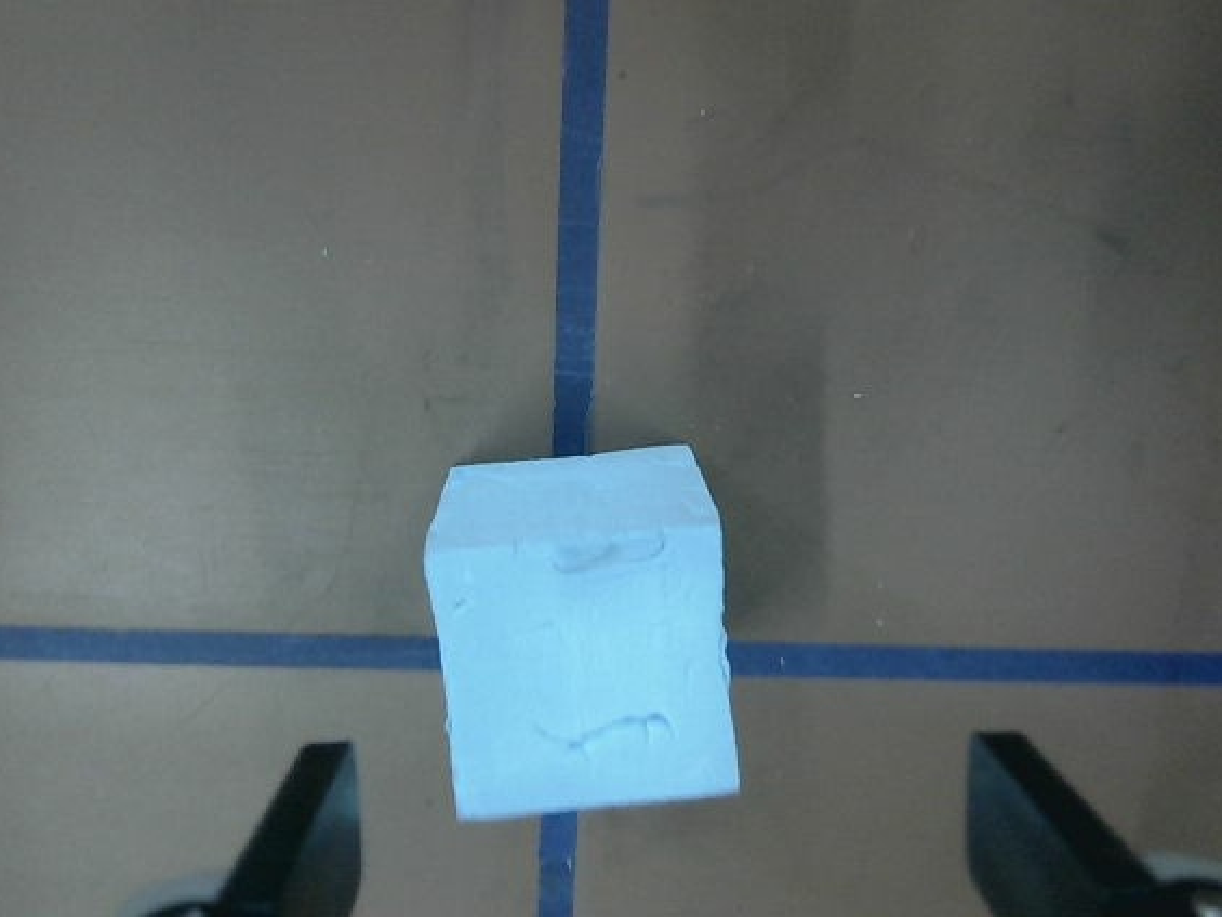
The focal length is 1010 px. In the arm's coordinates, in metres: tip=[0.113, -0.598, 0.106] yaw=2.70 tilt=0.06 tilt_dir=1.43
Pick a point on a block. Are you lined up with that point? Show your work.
Block: at (569, 569)
Spot straight below the gripper: (636, 648)
Error right in the picture ≈ -0.013 m
Error up in the picture ≈ 0.017 m
Picture right, in the arm's axes = (cos(yaw), sin(yaw)) = (cos(2.70), sin(2.70)) = (-0.904, 0.427)
Picture up, in the arm's axes = (-sin(yaw), cos(yaw)) = (-0.427, -0.904)
Move = error right × picture right + error up × picture up = -0.013 × (-0.904, 0.427) + 0.017 × (-0.427, -0.904) = (0.004, -0.021) m
Target = tip + move = (0.113, -0.598) + (0.004, -0.021) = (0.117, -0.619) m
Length of the move = √(0.004² + (-0.021)²) = 0.021 m
Lined up (within 0.02 m)? 0.021 ≥ 0.02, so no
